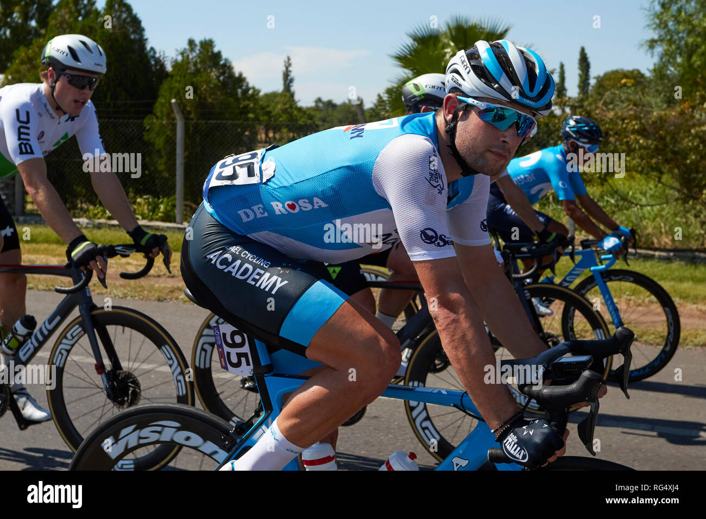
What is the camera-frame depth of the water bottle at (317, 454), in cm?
268.0
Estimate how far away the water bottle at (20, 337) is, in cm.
414.1
